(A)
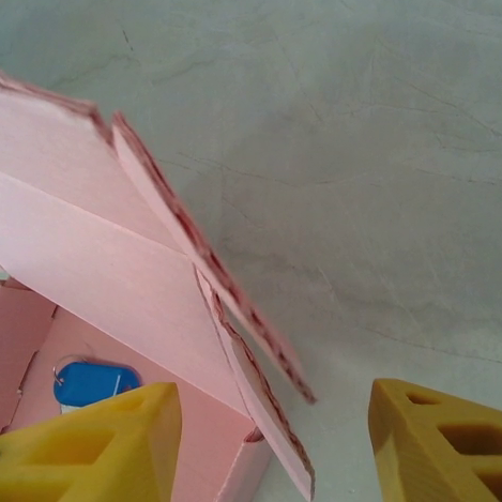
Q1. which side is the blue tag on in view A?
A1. Left

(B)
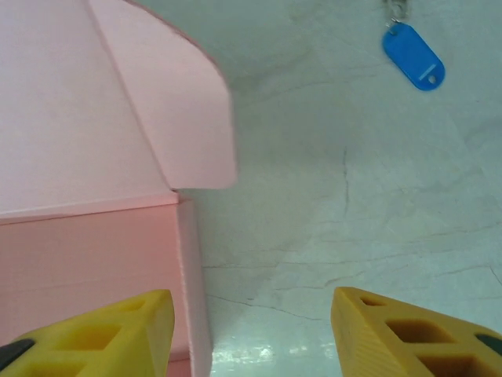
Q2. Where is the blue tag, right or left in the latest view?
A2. Right

